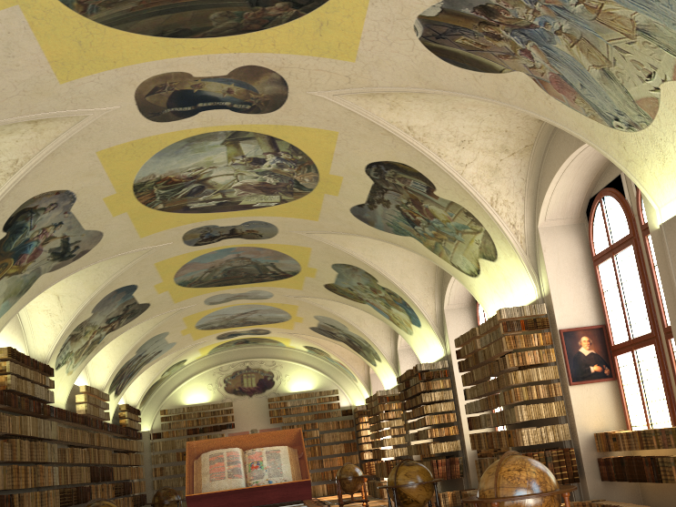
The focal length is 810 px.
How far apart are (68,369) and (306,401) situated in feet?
54.2

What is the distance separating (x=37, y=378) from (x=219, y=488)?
12.8 m

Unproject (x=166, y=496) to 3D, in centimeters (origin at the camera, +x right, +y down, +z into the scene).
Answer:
(-531, 755, 2487)

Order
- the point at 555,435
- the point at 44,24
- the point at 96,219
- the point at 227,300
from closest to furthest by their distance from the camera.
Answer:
the point at 44,24
the point at 555,435
the point at 96,219
the point at 227,300

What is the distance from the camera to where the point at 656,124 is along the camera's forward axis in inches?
380

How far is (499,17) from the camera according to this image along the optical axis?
9937mm

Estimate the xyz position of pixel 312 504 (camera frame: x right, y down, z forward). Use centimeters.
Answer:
(-96, 949, 3031)

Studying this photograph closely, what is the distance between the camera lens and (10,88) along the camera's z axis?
10940 millimetres

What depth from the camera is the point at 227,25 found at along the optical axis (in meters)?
11.1

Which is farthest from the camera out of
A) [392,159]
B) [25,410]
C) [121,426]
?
[121,426]

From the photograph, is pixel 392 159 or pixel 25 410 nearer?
pixel 392 159

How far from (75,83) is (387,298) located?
13.9 m

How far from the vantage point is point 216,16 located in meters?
10.8

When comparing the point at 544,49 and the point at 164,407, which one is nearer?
the point at 544,49

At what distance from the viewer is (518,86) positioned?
435 inches

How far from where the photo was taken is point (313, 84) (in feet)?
41.8

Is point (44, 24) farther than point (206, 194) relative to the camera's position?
No

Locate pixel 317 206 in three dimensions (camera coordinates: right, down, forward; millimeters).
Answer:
(-458, -1077, 18432)

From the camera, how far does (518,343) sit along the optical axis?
14.3 metres

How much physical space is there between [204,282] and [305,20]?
49.9ft

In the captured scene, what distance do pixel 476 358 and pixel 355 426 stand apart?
23.5 meters

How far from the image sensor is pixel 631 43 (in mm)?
9040

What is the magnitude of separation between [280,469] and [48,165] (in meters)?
7.69
